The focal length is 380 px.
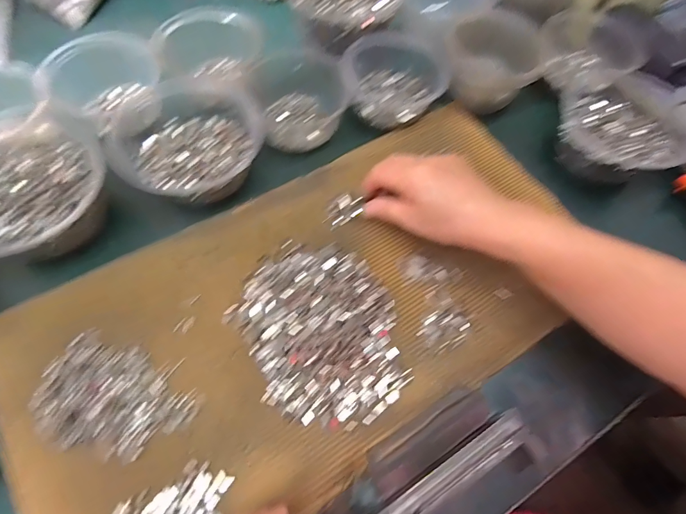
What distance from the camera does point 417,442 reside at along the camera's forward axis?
0.294 meters

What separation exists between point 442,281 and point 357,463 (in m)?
0.172

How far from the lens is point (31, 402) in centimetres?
29.2

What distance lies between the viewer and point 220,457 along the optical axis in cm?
28.1

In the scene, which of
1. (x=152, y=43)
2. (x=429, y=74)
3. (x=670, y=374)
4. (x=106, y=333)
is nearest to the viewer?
(x=670, y=374)

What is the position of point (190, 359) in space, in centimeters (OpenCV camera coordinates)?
(-12.7, 8.6, 31.6)

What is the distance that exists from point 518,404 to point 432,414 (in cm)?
8.6

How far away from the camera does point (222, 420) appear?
29.4 centimetres

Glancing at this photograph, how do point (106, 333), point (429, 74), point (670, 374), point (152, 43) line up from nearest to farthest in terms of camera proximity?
1. point (670, 374)
2. point (106, 333)
3. point (152, 43)
4. point (429, 74)

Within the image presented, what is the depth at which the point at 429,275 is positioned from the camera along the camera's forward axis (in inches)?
14.23

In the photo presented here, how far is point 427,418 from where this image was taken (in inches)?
11.87

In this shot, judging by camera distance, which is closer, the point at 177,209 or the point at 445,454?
the point at 445,454

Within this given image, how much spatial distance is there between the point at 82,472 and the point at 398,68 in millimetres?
502

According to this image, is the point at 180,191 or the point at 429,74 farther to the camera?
the point at 429,74

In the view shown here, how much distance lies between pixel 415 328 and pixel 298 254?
12.7 cm

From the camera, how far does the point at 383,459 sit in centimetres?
28.8

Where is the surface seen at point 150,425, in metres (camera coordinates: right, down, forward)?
(-0.147, 0.129, 0.290)

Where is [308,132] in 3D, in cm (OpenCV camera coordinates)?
(-3.9, -14.1, 42.9)

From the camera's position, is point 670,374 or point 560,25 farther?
point 560,25

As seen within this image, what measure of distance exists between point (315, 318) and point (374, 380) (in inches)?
2.77

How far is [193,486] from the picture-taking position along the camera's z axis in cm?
27.5

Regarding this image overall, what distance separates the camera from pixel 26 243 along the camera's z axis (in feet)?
1.024

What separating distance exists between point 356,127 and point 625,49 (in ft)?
1.176
